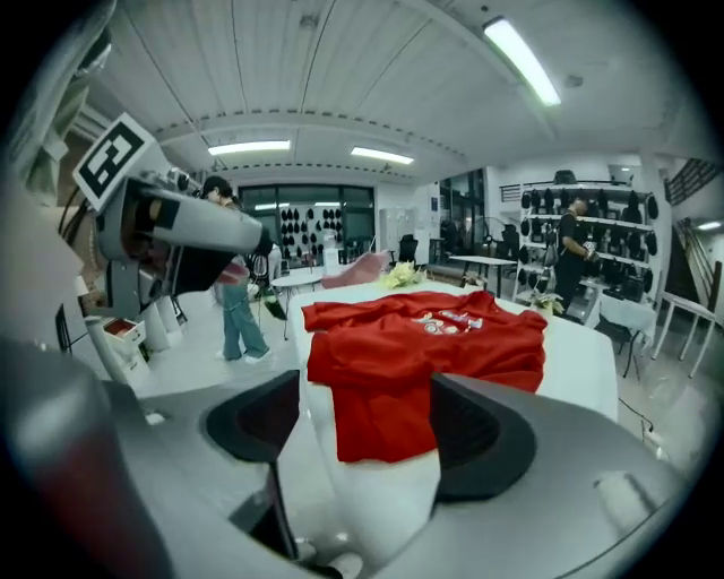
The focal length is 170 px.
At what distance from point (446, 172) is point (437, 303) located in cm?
471.7

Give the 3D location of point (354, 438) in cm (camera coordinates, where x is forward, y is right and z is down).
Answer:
(13.2, -0.6, 14.0)

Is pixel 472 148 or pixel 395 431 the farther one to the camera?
pixel 472 148

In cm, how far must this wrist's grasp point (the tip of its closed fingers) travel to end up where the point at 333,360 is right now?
11.7

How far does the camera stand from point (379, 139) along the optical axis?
249.8cm

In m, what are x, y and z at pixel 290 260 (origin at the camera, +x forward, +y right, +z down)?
(4.198, -1.839, -0.770)

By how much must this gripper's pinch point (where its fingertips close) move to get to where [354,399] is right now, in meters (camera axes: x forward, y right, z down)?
(0.068, -0.001, 0.071)

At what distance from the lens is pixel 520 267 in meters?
2.07

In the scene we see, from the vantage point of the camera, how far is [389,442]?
12.3 centimetres

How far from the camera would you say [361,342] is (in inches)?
9.58

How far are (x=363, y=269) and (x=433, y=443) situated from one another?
1.71 m

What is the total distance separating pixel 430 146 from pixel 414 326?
3.70 meters

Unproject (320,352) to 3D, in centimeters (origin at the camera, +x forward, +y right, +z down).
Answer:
(22.2, -5.5, 8.4)

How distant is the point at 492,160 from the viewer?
2.48 metres

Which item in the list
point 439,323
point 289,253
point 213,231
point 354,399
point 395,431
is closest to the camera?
point 213,231

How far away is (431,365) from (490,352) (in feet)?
0.34

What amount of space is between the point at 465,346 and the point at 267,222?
469.5 cm

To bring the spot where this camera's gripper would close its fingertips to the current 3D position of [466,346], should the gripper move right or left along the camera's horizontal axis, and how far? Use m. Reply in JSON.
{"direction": "right", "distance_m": 0.166}

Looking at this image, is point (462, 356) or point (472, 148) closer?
point (462, 356)

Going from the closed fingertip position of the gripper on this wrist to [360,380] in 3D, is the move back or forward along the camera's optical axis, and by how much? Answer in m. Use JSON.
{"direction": "forward", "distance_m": 0.083}

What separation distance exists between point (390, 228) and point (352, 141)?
2.25 meters

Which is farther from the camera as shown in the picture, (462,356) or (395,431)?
(462,356)

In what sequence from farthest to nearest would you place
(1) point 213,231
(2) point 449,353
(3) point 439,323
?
(3) point 439,323 → (2) point 449,353 → (1) point 213,231

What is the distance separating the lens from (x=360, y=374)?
0.635 ft

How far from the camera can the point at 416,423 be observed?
0.464 ft

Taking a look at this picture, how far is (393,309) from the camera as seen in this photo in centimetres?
39.3

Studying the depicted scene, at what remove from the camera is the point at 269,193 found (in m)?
3.63
